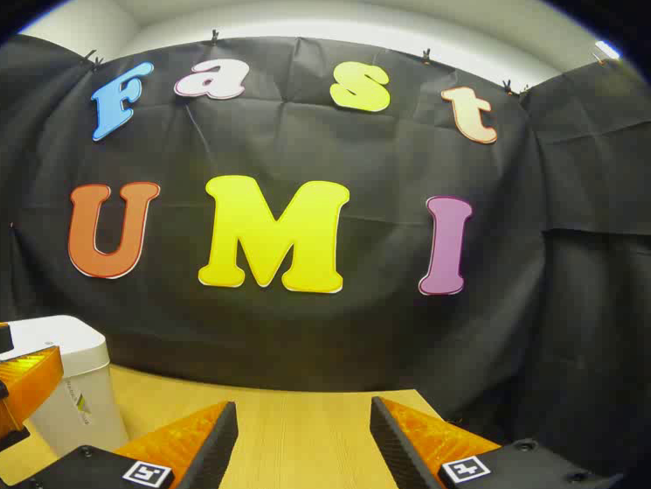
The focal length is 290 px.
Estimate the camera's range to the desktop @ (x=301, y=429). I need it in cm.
49.7 cm

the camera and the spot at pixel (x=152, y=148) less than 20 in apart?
nope

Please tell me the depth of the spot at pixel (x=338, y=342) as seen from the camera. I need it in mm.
686 mm

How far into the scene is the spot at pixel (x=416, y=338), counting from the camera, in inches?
28.3 in

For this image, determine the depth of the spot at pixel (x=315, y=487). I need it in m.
0.307 m

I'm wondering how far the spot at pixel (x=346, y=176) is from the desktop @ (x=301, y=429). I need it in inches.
27.7 in

